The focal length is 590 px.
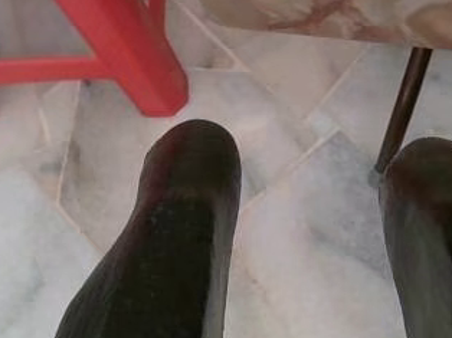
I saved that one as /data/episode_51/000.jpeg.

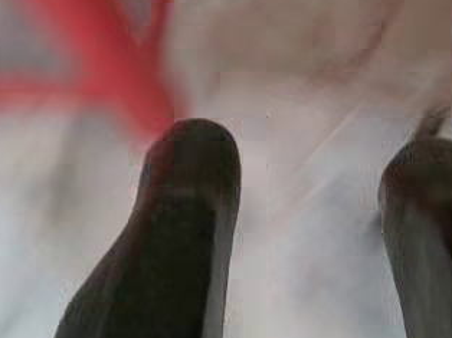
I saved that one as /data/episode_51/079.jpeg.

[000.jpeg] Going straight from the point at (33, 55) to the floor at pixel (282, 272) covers 500 millimetres.
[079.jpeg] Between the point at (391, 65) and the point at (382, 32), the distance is 42 millimetres.
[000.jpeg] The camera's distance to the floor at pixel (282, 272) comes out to 723 millimetres.
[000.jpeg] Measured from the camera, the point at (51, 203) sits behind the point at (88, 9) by 187 millimetres.
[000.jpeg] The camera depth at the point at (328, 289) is 705 millimetres.
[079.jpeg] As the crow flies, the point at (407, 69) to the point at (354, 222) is 283 millimetres.
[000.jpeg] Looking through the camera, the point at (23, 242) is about 798 millimetres away.
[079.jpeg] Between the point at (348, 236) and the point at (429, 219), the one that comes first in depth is the point at (429, 219).
